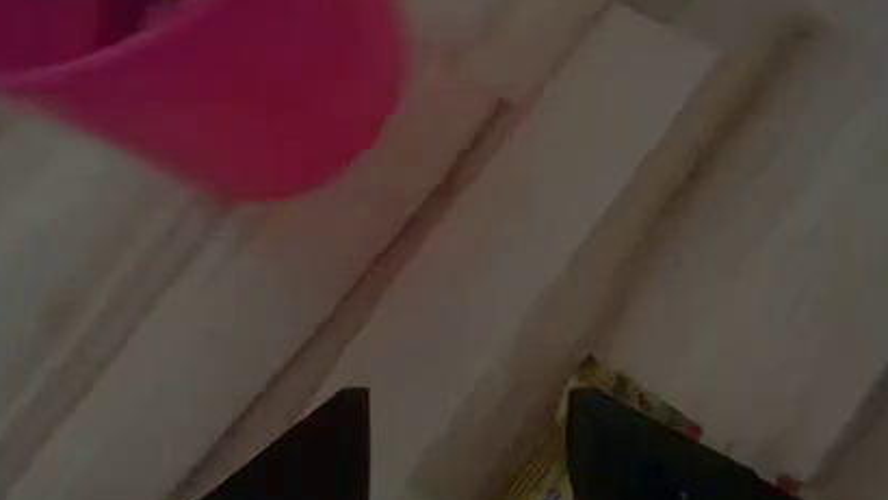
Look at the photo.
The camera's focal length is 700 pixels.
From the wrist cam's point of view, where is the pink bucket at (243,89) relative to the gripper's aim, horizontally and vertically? 5.4 centimetres to the left / 4.5 centimetres up
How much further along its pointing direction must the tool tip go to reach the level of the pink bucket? roughly 9.7 centimetres
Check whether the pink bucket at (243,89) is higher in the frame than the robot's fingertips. yes
